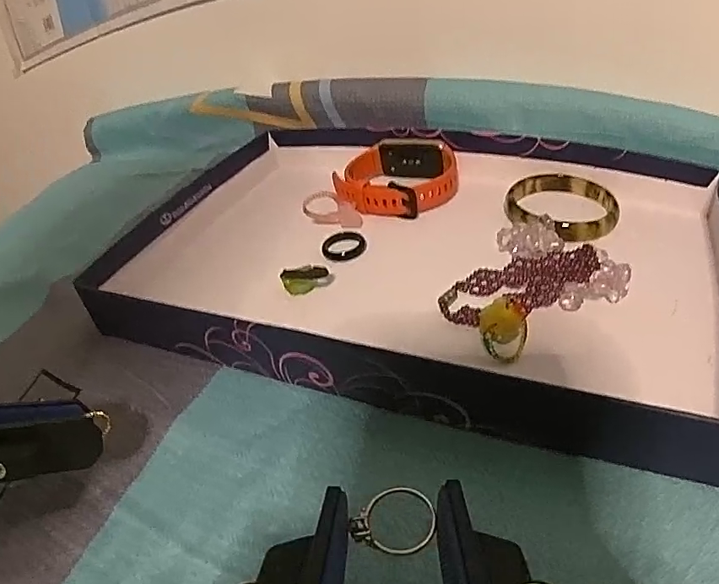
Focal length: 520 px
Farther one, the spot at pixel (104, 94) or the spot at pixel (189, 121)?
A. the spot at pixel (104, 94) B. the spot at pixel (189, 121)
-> A. the spot at pixel (104, 94)
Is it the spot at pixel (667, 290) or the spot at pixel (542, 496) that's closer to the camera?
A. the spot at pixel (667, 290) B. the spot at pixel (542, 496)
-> B. the spot at pixel (542, 496)
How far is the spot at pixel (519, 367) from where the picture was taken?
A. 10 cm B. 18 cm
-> B. 18 cm
